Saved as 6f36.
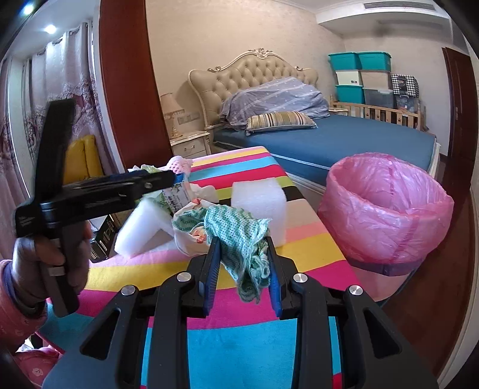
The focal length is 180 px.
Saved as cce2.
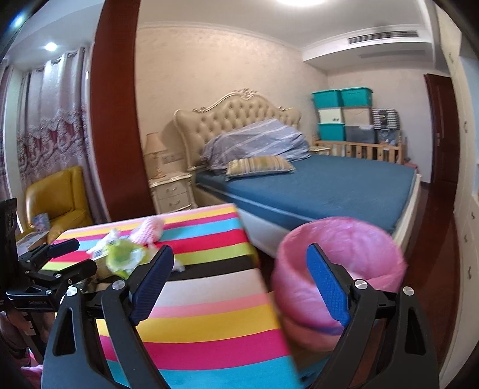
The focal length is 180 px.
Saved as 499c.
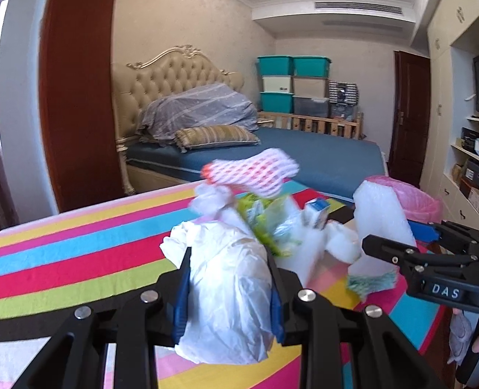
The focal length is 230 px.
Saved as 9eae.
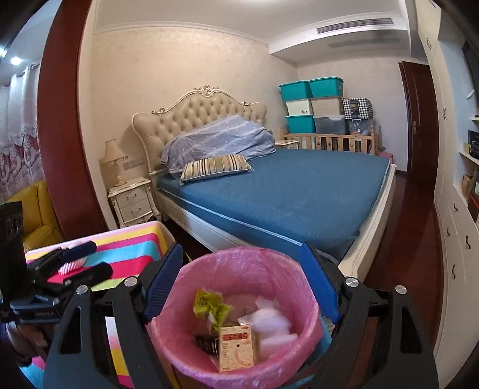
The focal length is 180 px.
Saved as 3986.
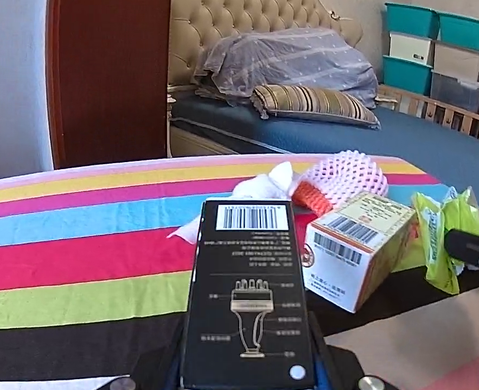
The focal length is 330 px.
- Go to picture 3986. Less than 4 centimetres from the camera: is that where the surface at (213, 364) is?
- No
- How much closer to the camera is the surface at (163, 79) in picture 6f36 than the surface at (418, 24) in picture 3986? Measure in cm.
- 113.3 centimetres
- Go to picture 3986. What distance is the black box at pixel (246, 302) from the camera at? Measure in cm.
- Roughly 9.6 centimetres
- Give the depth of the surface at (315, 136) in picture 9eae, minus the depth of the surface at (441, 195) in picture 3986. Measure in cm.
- 236.7 centimetres
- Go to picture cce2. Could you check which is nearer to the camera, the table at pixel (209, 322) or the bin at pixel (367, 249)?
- The table
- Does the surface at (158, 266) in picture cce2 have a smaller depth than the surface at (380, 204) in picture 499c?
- Yes
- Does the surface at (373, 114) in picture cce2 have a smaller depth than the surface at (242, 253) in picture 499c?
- No
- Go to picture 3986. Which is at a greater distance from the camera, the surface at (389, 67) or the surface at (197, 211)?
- The surface at (389, 67)
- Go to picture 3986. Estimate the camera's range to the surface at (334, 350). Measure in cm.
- Roughly 8.6 centimetres
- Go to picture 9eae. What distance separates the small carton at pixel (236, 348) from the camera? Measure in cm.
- Roughly 21.2 centimetres
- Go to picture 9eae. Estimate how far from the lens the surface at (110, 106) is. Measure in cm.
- Roughly 146.4 centimetres
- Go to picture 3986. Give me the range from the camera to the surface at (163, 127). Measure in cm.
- Roughly 75.6 centimetres
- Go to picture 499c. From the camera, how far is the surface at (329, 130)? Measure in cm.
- Roughly 305.5 centimetres
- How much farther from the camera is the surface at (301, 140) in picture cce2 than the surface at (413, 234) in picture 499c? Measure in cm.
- 190.0 centimetres
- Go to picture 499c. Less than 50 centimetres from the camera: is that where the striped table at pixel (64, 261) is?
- Yes
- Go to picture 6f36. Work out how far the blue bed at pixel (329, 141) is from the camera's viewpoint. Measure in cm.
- Roughly 94.6 centimetres
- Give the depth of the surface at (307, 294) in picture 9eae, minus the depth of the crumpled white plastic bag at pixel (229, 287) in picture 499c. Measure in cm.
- 13.1 centimetres
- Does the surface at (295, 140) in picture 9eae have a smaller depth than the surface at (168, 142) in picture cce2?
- No
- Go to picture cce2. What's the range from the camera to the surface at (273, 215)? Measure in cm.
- Roughly 102.9 centimetres
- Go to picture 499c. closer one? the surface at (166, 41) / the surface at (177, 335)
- The surface at (177, 335)
